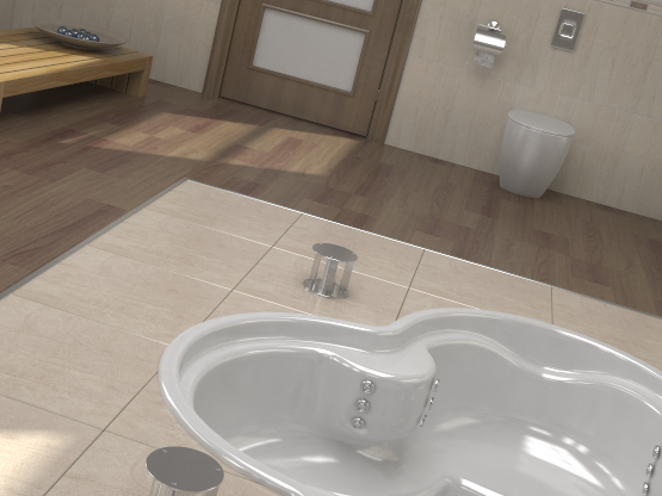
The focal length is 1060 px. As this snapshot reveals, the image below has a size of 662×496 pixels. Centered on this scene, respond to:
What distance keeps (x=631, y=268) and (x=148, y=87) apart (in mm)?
2719

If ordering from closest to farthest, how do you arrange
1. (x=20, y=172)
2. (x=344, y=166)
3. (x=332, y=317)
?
(x=332, y=317)
(x=20, y=172)
(x=344, y=166)

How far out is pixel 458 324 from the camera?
3.52 meters

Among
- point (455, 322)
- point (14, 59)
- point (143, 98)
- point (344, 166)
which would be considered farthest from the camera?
point (143, 98)

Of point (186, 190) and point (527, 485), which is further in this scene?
point (186, 190)

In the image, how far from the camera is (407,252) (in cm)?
405

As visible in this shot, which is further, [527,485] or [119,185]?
[119,185]

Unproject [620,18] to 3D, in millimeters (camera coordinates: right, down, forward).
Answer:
(1469, -1166, 5386)

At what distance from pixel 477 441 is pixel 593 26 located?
8.86ft

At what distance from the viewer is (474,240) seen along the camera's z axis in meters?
4.43

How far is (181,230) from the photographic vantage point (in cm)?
365

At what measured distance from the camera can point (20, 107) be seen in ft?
15.3

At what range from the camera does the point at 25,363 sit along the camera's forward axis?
250cm

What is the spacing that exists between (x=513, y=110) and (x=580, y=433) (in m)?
2.31

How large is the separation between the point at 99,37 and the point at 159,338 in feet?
9.74

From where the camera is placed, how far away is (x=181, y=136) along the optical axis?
488cm

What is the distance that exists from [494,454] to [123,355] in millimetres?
1433

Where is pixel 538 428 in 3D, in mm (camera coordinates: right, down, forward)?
(693, 603, 3619)

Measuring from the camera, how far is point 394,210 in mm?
4563

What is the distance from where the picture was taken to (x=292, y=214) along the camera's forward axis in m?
4.16

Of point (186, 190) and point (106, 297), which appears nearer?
point (106, 297)

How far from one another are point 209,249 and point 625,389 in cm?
142

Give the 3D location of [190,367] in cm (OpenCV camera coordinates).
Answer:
(-37, 32, 280)
